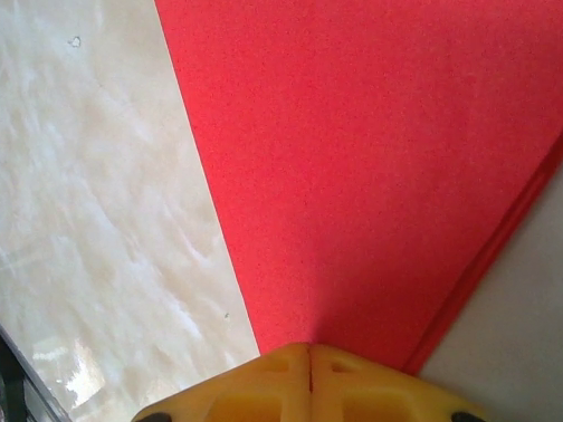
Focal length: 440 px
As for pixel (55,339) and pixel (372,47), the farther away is pixel (55,339).
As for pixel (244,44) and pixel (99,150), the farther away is pixel (99,150).
